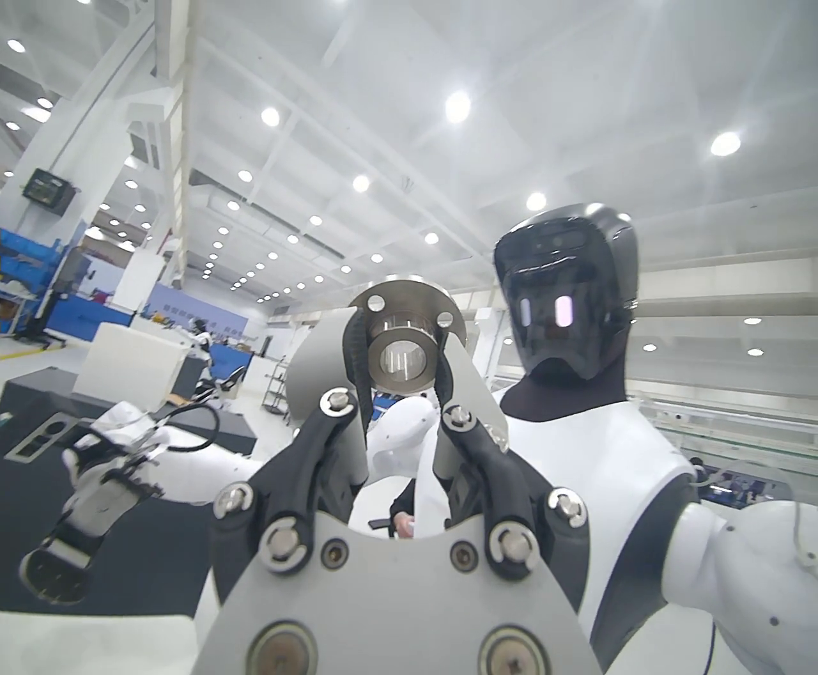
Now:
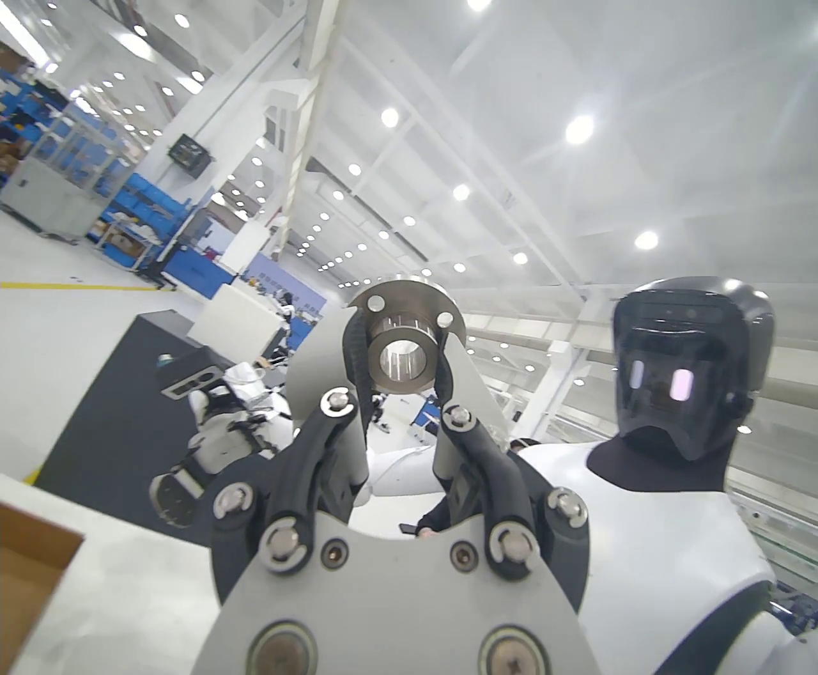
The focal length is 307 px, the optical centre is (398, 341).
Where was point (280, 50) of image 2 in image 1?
[132, 60]
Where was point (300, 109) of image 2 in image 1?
[168, 120]
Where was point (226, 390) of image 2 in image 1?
[96, 438]
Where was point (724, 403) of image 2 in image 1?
[605, 319]
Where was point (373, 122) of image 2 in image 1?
[254, 123]
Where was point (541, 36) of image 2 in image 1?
[403, 18]
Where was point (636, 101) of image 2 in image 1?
[502, 73]
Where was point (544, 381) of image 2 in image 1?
[478, 347]
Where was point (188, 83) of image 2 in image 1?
[35, 112]
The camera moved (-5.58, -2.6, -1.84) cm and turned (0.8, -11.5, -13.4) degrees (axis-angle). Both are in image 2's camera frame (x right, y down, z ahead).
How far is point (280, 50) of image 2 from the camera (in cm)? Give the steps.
Same point in image 1: (132, 60)
Lens distortion: too large to triangulate
Depth by eye ≈ 458.8 cm
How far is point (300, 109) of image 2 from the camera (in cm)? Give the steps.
Same point in image 1: (168, 120)
Lens distortion: too large to triangulate
Depth by eye ≈ 527.4 cm
